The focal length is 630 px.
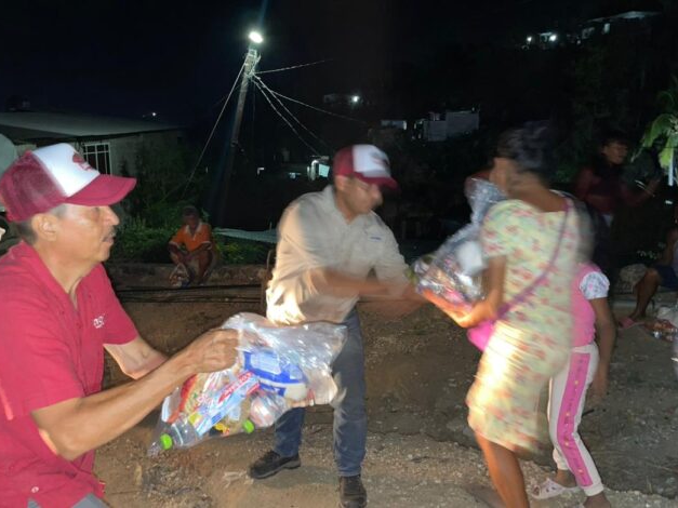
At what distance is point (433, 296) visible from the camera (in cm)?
329

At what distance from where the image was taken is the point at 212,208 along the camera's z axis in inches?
825

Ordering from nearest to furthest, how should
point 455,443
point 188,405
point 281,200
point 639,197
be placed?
point 188,405, point 455,443, point 639,197, point 281,200

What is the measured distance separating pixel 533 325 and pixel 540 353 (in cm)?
13

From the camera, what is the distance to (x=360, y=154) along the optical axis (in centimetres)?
344

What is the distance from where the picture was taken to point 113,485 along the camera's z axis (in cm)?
393

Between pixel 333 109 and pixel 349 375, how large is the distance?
30.7m

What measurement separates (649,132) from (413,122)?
56.7 ft

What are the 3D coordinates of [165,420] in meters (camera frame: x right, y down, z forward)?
(-0.63, 0.60, 2.27)

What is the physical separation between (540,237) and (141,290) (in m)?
7.16

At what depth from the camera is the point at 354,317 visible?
3.68m

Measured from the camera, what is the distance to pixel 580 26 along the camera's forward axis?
44.0 metres

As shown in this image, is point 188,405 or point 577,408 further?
point 577,408

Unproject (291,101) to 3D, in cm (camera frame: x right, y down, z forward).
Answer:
(-228, -732, 3017)

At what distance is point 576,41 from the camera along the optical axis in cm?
3983

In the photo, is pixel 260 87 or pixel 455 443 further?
pixel 260 87

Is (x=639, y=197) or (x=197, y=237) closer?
(x=639, y=197)

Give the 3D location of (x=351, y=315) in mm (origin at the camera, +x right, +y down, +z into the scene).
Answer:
(74, 354, 3671)

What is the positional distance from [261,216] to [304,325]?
21.9 metres

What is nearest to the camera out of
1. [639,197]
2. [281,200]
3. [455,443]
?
[455,443]

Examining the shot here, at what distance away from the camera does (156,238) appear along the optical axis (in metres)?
12.6

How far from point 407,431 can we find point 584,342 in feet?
6.79

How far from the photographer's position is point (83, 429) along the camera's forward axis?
164 cm
